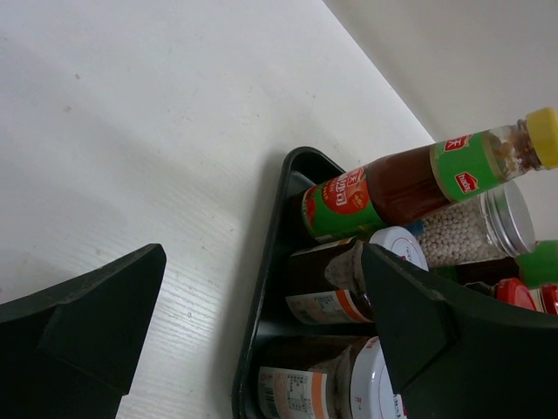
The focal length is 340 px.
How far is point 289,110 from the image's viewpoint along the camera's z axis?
1.118 ft

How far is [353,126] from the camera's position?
1.369 ft

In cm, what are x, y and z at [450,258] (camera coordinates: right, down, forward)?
(13.8, 3.4, 26.3)

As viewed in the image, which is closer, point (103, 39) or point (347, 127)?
point (103, 39)

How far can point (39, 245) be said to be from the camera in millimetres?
173

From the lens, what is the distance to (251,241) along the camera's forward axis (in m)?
0.265

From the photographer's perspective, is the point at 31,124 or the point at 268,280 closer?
the point at 31,124

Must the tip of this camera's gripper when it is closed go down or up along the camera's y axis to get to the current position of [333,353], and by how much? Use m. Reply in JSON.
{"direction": "down", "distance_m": 0.065}

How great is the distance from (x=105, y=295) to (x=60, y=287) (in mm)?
12

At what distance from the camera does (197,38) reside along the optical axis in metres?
0.283

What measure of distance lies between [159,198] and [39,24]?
0.124 metres

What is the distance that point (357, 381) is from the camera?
175mm

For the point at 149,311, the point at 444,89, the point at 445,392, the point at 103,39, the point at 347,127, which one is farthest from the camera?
the point at 444,89

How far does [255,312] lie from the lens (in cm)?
22.3

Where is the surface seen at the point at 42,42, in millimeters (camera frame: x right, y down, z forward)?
(-137, -102, 200)

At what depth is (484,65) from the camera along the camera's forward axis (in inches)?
19.75

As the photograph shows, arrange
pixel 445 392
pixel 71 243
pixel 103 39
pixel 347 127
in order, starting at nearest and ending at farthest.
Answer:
1. pixel 445 392
2. pixel 71 243
3. pixel 103 39
4. pixel 347 127

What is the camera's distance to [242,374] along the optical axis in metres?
0.204

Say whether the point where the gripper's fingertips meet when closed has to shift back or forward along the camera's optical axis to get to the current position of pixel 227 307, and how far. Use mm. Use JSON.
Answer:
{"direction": "forward", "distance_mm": 86}

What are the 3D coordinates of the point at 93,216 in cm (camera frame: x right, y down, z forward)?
(-10.3, 0.1, 19.4)

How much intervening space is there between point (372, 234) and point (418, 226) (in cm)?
6.8

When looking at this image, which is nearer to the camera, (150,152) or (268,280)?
(150,152)

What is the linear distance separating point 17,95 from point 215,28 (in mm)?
178

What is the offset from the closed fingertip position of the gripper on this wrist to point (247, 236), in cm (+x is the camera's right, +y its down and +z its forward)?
(-1.5, 0.1, 11.5)

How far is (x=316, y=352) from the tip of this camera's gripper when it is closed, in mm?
95

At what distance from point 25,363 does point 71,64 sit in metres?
0.200

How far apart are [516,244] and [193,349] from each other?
22.6 centimetres
